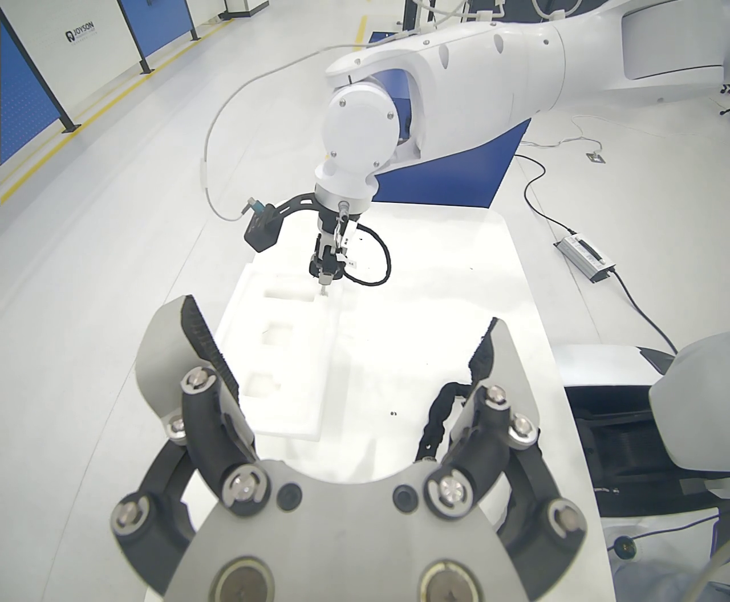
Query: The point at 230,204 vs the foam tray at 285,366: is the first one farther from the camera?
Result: Yes.
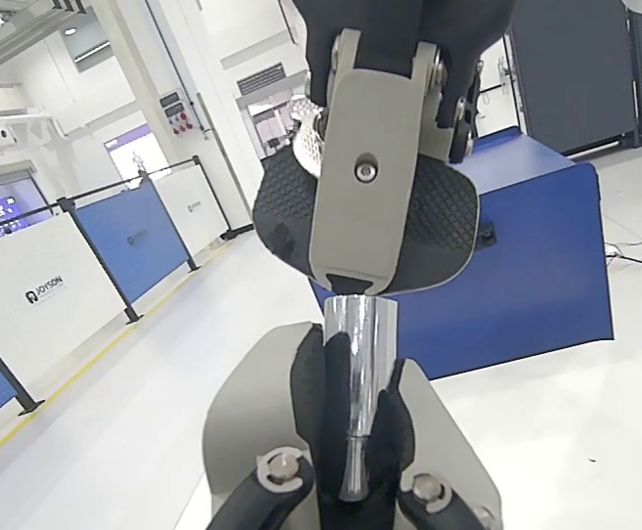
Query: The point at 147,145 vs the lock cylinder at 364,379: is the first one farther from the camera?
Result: Yes.
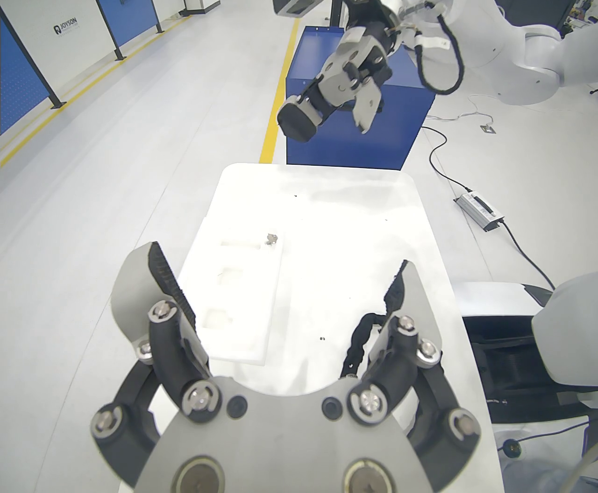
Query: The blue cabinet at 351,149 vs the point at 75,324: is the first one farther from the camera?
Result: No.
